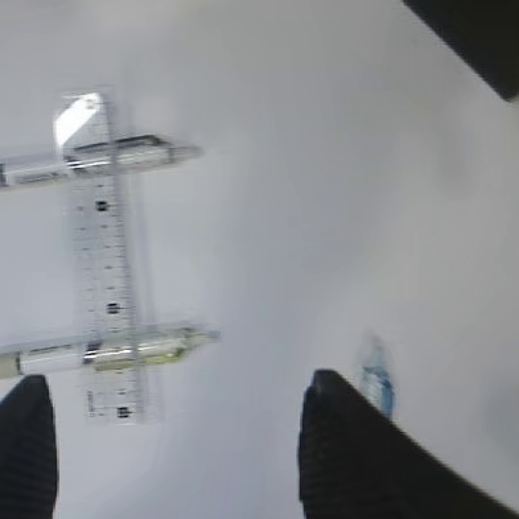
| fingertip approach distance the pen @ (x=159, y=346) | 168 millimetres |
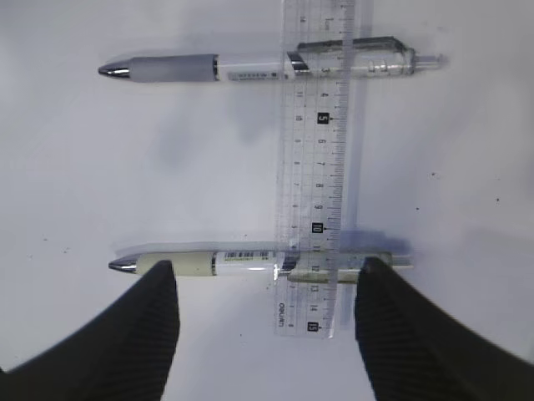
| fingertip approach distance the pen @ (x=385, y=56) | 79 millimetres |
